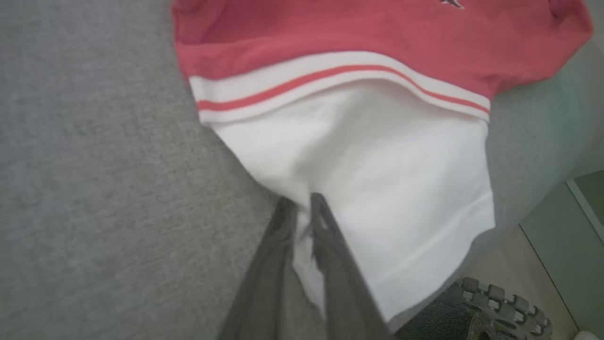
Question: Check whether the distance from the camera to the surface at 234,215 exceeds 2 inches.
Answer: yes

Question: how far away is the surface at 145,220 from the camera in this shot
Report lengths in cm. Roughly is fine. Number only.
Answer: 8

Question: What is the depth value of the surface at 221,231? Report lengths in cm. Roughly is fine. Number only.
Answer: 8

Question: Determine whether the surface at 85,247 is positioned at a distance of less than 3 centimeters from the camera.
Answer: no

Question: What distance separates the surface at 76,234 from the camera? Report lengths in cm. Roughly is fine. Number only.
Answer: 7

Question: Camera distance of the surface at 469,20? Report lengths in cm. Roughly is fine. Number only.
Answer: 17

